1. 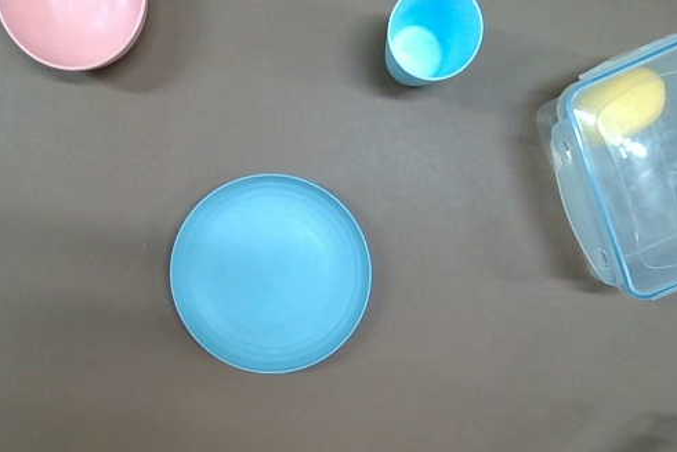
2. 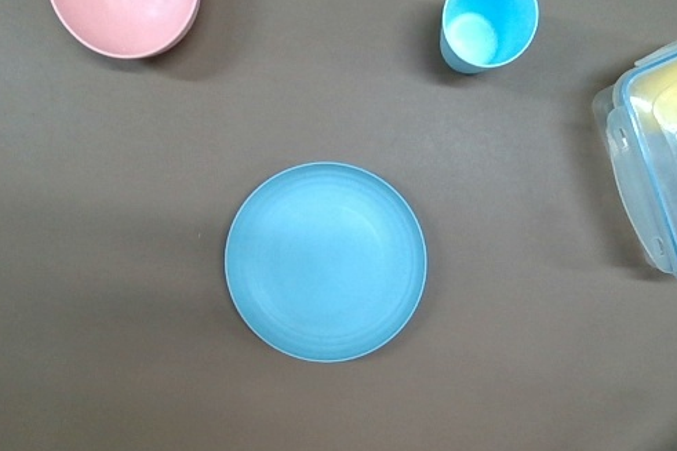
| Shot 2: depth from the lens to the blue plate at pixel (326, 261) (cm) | 54 |
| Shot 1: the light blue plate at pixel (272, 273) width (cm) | 20 |
